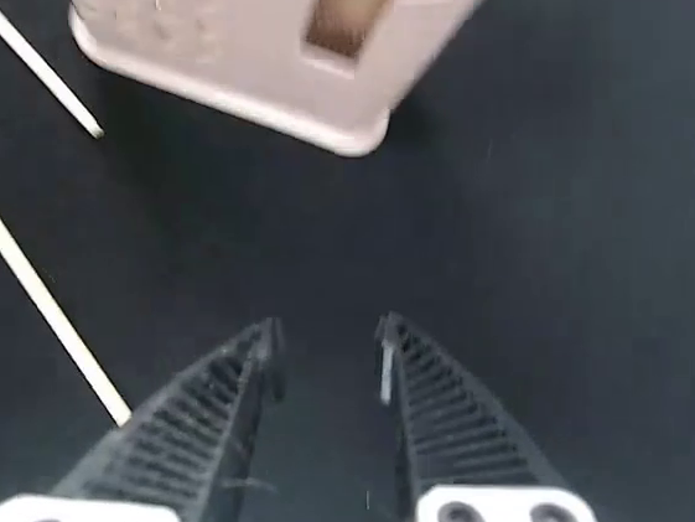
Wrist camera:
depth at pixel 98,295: 21.5 cm
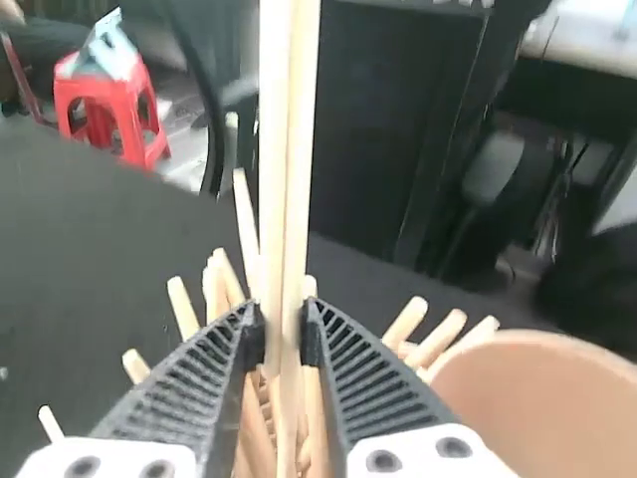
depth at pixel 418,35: 48.7 cm
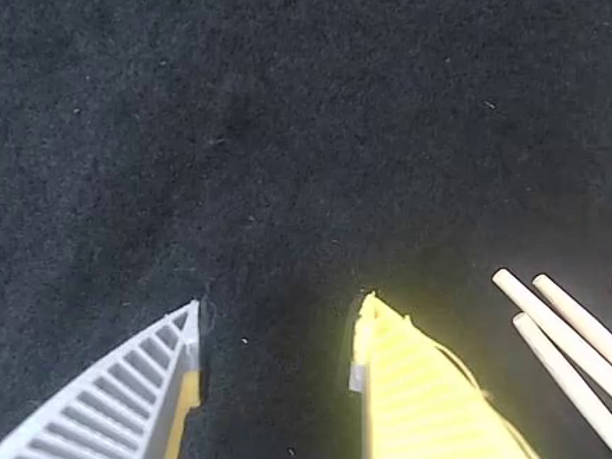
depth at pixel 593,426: 16.7 cm
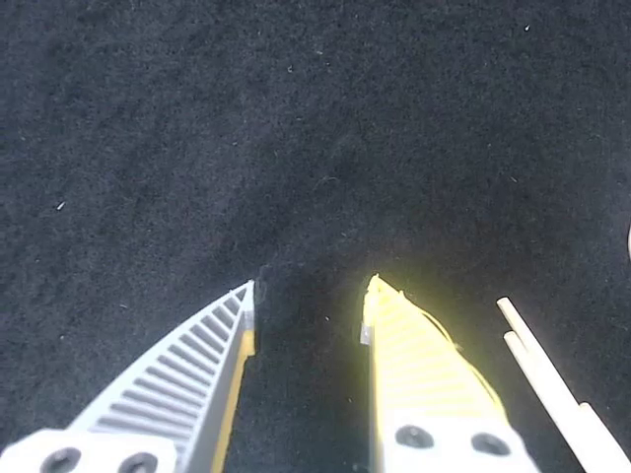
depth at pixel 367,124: 16.8 cm
